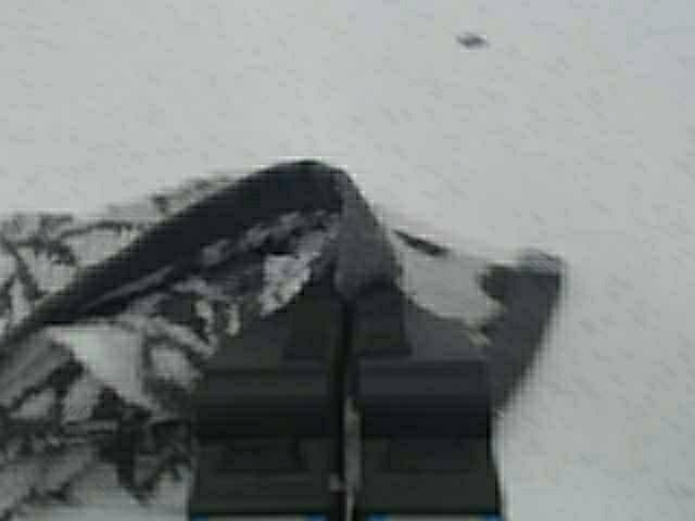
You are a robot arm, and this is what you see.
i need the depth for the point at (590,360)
21 cm
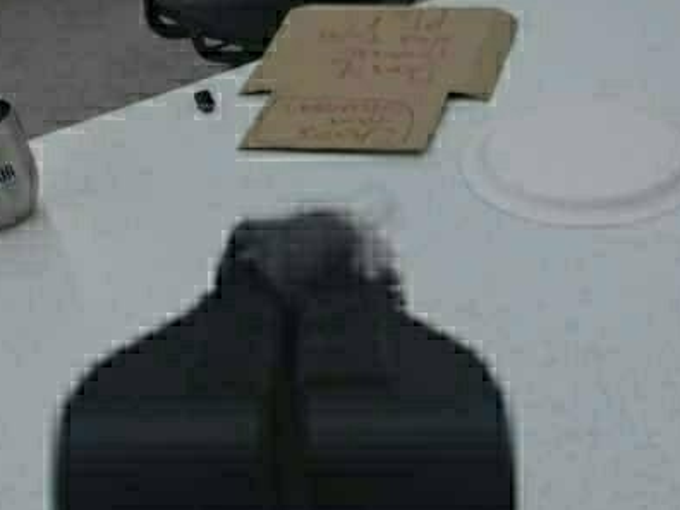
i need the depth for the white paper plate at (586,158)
94 cm
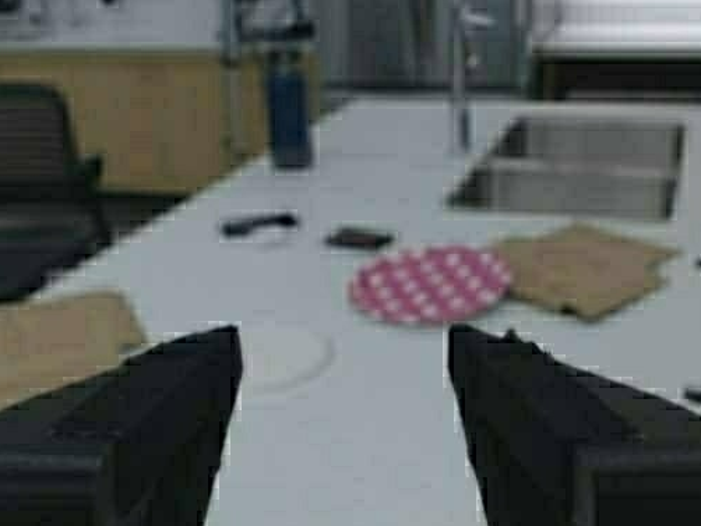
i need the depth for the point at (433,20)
332 cm
